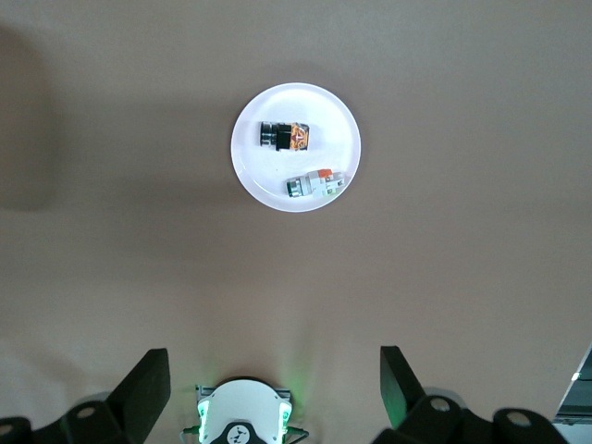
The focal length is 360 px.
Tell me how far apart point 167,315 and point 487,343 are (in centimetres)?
60.5

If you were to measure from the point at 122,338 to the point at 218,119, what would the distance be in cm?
44.4

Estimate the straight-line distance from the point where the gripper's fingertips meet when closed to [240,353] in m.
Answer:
0.559

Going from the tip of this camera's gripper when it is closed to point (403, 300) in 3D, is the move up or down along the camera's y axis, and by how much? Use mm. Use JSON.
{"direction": "down", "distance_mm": 78}

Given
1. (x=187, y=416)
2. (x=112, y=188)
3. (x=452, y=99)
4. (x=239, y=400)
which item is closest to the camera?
(x=452, y=99)

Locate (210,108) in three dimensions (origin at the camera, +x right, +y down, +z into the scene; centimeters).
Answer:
(-12.3, -16.1, 49.9)

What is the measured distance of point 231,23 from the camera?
18.01 inches

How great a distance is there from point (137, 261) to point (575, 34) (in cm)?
72.1

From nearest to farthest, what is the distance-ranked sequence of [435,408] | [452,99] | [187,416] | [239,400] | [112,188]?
[435,408]
[452,99]
[112,188]
[239,400]
[187,416]

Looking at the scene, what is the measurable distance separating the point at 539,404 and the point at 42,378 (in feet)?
3.366

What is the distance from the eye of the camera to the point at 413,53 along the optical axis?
0.478 metres

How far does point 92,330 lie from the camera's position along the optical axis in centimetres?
65.0

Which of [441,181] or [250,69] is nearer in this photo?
[250,69]

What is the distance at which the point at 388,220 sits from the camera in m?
0.576

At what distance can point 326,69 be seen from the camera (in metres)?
0.483

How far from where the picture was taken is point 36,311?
0.629m

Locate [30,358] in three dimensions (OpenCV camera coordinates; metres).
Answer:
(-0.507, 0.256, 0.672)

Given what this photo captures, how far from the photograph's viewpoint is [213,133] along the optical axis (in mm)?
514

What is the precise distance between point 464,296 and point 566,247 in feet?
0.610

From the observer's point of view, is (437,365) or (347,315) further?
(437,365)

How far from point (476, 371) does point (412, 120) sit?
0.529 metres

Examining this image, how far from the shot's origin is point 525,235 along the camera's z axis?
595mm

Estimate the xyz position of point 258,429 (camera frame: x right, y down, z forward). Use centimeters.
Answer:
(-7.0, 36.5, 63.0)

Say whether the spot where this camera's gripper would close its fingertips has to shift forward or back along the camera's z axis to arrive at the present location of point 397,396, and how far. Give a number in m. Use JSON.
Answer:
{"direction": "back", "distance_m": 0.042}

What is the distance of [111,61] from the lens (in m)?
0.471

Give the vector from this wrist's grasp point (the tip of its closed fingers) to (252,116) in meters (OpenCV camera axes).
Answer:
(-0.053, -0.209, 0.333)

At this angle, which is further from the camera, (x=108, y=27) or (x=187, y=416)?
(x=187, y=416)
